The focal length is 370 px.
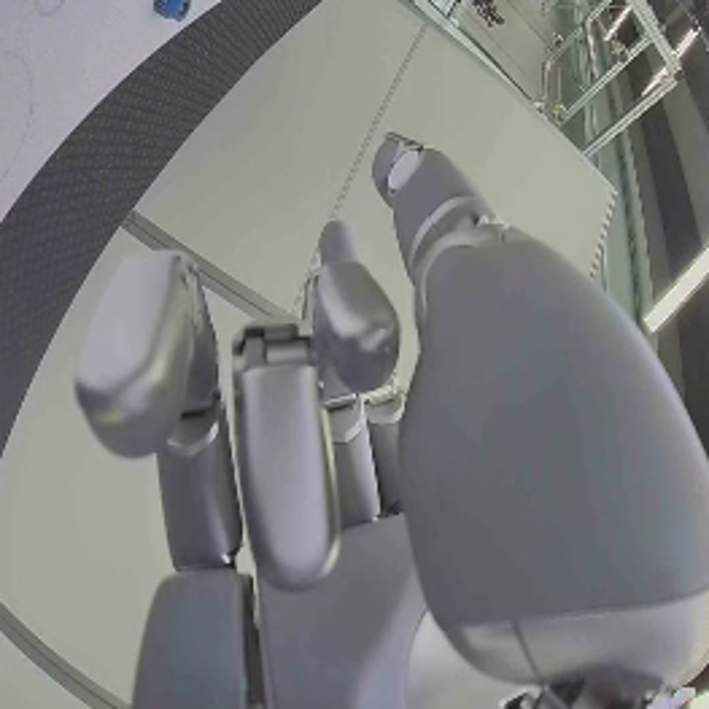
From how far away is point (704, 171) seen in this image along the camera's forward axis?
1688 millimetres

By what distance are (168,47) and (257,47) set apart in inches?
8.31

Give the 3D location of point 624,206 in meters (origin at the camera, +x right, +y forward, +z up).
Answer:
(1.995, 2.139, 0.871)

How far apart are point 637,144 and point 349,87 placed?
2.729 meters

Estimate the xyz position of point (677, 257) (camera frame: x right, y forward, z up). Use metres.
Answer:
(2.317, 1.914, 0.517)

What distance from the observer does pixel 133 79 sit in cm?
24.6

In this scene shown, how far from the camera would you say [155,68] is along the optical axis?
265mm

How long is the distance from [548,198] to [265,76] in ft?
3.507

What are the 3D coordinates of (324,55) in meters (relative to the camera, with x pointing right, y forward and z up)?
(-0.140, 1.106, 0.814)

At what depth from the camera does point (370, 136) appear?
1.193m

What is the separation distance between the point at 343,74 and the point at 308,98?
148mm

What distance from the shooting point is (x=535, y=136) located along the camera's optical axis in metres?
1.110

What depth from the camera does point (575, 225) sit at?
118.9 cm

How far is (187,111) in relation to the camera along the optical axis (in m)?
0.369

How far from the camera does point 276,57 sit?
1065 millimetres

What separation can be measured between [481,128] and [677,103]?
243.3 cm

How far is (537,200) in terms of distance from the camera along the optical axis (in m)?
1.182

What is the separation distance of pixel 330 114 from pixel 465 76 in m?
0.493
